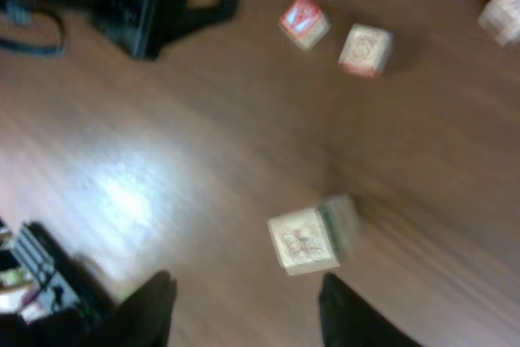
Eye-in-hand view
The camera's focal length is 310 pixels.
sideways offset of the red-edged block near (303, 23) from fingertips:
right by 5.4 cm
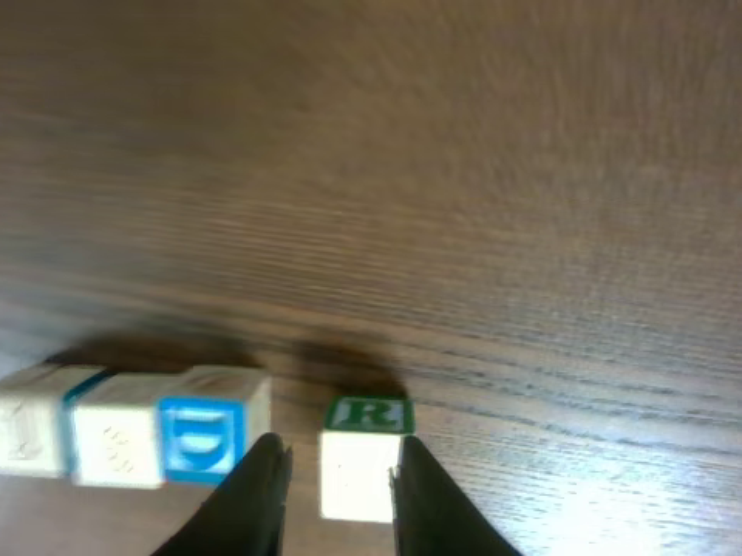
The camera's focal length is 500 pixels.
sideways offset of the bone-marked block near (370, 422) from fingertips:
right by 1.0 cm
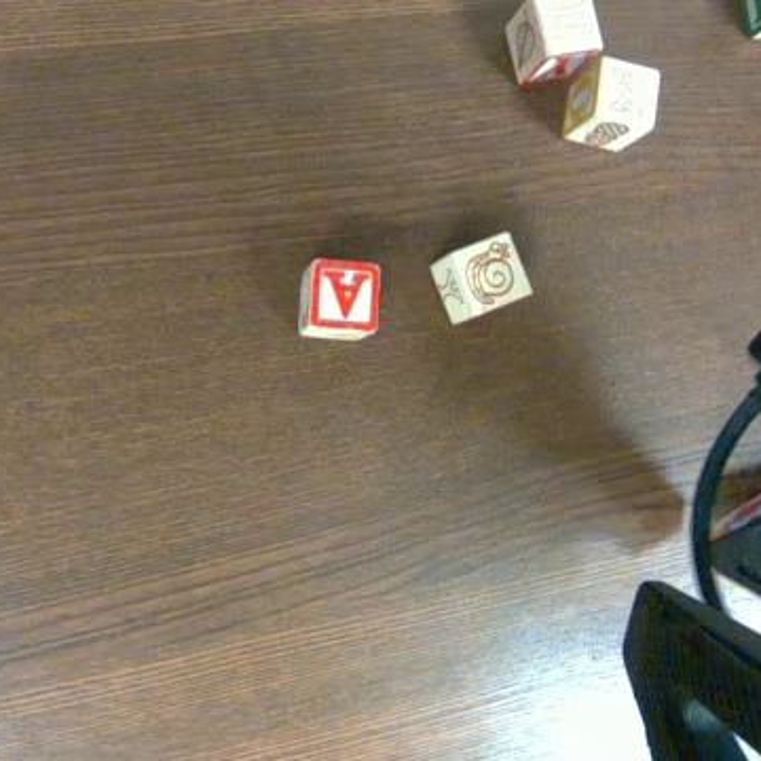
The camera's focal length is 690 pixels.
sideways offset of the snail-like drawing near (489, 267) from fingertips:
right by 8.6 cm
